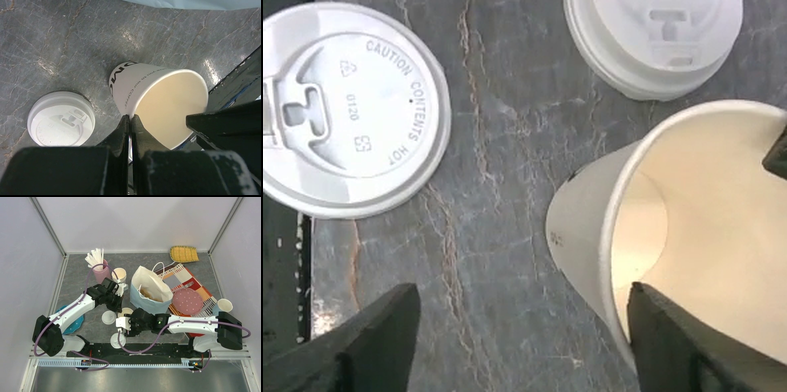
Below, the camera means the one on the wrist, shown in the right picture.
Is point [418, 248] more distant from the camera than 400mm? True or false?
false
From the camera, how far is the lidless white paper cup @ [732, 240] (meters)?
~0.197m
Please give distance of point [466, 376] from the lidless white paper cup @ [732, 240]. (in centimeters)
~13.4cm
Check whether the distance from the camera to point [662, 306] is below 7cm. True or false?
false
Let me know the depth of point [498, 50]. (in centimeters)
~24.5cm
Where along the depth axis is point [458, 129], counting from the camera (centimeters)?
~24.0cm
